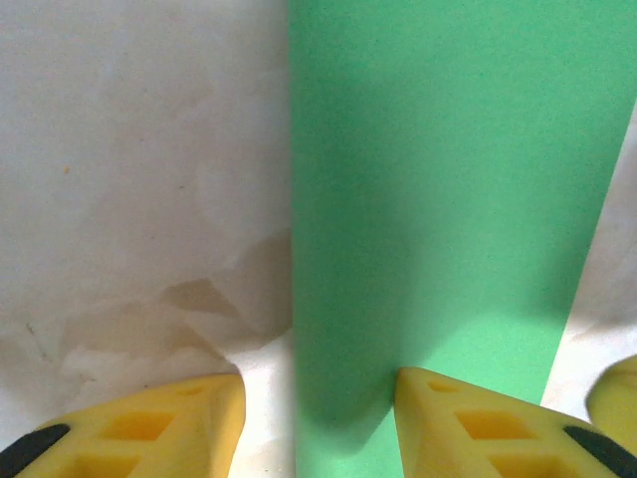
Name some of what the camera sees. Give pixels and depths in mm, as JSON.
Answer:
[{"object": "bare table", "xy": [119, 199], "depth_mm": 66}]

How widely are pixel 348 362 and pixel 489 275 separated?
0.141 ft

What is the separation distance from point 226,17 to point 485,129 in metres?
0.056

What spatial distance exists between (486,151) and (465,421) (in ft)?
0.181

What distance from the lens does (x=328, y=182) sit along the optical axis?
2.95 inches

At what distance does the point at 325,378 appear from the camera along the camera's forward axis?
93 millimetres

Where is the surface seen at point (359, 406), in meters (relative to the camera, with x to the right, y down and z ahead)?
(0.012, 0.042, 0.099)

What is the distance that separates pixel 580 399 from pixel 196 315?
5.68 inches

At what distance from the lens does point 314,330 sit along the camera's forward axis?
0.288ft

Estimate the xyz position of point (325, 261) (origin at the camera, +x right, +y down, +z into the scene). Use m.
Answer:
(0.003, 0.004, 0.082)

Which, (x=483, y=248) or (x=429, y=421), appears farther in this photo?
(x=483, y=248)

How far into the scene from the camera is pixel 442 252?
3.61 inches

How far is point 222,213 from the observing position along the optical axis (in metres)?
0.073

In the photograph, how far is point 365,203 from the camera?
3.11 inches

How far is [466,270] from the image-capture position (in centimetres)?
9.7

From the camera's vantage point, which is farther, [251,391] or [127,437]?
[251,391]

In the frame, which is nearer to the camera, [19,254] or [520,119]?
[19,254]

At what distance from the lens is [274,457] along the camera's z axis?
0.336 feet
